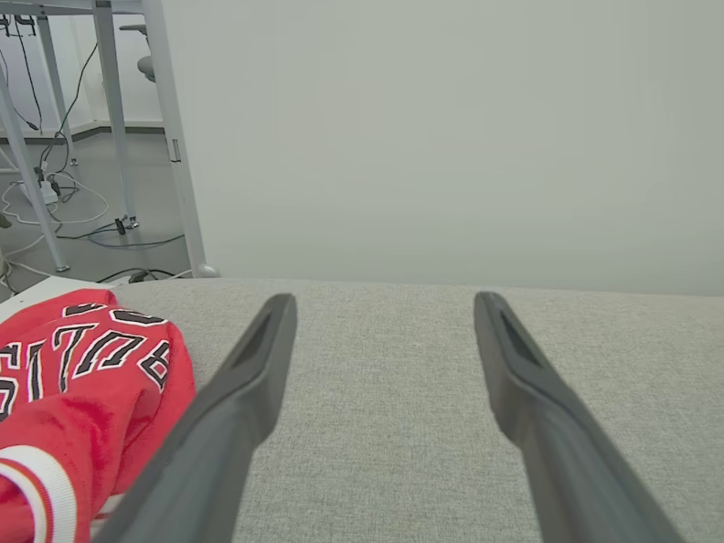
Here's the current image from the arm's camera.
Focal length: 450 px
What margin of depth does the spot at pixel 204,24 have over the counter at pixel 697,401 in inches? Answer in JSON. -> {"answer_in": 11.4}
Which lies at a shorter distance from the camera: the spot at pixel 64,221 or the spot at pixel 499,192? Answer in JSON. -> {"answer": "spot at pixel 499,192"}
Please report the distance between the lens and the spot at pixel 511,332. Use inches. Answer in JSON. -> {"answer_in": 3.6}
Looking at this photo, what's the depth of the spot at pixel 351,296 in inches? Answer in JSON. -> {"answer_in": 18.1}
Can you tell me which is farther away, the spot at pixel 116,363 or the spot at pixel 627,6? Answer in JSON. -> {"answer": "spot at pixel 627,6"}
